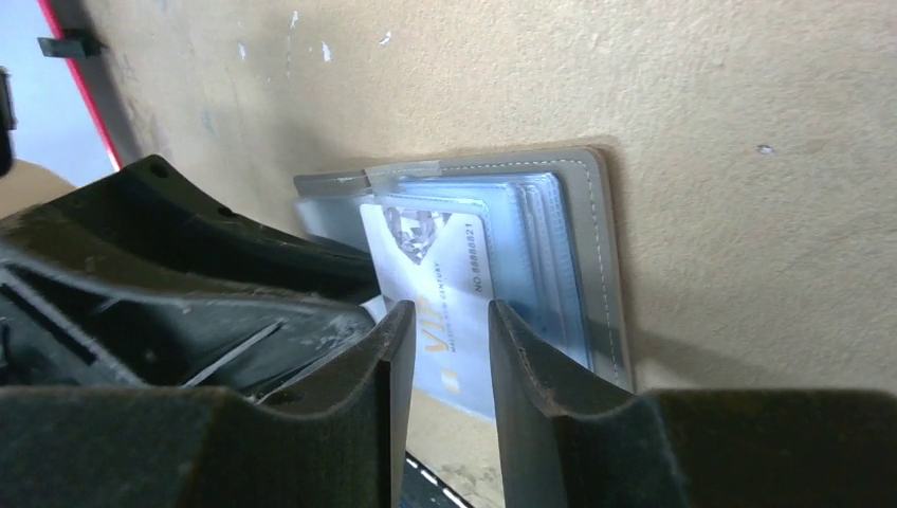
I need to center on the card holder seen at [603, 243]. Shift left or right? right
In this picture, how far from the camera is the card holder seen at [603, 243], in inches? about 4.9 in
